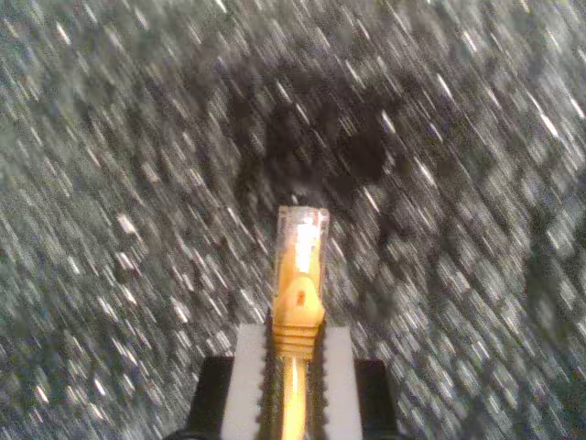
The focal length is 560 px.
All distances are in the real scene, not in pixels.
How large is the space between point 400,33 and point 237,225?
0.237 feet

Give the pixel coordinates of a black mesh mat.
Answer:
[111, 183]

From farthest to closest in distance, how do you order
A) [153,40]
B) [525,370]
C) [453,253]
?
[525,370] → [453,253] → [153,40]

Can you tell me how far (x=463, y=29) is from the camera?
150mm

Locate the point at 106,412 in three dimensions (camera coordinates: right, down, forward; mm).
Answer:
(-69, 70, 201)

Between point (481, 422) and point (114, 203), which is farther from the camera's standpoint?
point (481, 422)

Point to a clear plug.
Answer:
[301,240]

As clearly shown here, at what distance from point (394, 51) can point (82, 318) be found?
0.127 m

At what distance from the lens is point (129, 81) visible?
0.496 ft

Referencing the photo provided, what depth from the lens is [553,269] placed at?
18.4 centimetres

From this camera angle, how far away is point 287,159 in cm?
16.2

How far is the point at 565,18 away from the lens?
151 mm

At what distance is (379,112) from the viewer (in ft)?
0.517

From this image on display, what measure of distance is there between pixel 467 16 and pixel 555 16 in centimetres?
2.4

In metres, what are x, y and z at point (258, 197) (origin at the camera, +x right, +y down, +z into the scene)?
(-0.012, -0.006, 0.167)

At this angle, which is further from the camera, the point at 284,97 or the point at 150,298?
the point at 150,298

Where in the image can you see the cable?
(295,386)

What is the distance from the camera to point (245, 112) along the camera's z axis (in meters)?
0.156

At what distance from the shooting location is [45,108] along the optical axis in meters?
0.153
